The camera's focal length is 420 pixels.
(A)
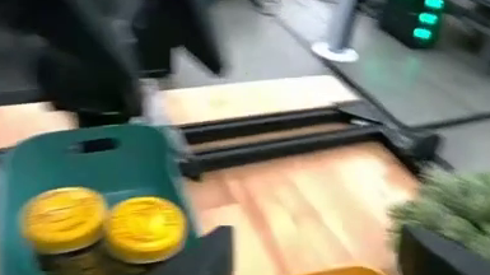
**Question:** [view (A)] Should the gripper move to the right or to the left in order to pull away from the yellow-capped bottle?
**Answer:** Right.

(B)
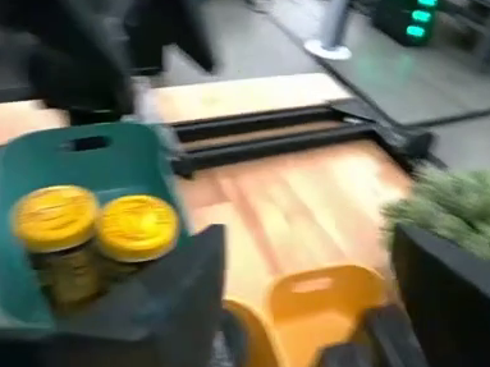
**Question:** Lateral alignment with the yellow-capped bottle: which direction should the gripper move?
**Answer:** Left.

